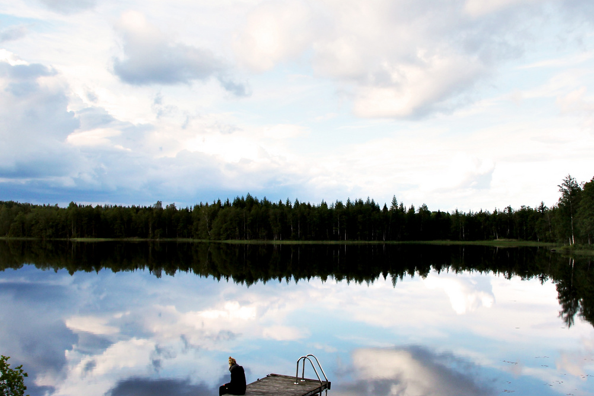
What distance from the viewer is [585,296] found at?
42.3 metres

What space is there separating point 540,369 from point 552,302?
20.3 metres

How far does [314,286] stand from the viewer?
50.2 m

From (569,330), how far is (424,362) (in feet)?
39.7

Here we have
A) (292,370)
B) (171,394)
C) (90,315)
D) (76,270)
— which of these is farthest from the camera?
(76,270)

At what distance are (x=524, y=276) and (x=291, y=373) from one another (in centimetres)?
4656

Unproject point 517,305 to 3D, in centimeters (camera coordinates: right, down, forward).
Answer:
(1646, 810, 3982)

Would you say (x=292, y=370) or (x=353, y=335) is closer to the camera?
(x=292, y=370)

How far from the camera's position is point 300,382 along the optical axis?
18338 mm

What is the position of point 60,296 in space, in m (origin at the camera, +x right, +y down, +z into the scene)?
(-19.58, 8.24, 42.86)

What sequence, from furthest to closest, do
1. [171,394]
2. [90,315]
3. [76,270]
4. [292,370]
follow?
[76,270]
[90,315]
[292,370]
[171,394]

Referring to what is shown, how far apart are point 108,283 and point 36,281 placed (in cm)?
730

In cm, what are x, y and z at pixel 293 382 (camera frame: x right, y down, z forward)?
(-15, 655, 1839)

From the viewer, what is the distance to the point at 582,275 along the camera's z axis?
2326 inches

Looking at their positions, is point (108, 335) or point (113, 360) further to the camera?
point (108, 335)

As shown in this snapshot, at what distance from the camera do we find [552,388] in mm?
19371

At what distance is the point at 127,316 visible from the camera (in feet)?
112

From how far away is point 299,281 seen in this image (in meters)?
53.4

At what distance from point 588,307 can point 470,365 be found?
760 inches

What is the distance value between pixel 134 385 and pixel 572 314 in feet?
94.5

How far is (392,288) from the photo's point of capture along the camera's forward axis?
49582 mm

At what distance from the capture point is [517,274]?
63.6 m

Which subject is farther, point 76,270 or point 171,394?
point 76,270
